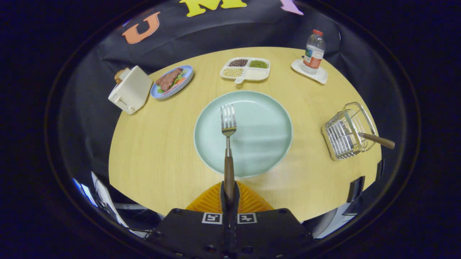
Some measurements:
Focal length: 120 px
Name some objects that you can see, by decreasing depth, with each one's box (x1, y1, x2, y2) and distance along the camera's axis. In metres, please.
1. blue oval plate: [150, 65, 193, 99]; 0.385 m
2. meat steak: [156, 68, 183, 91]; 0.361 m
3. white divided tray: [220, 57, 270, 84]; 0.323 m
4. white tray: [291, 59, 328, 84]; 0.285 m
5. light green plate: [194, 91, 293, 177]; 0.234 m

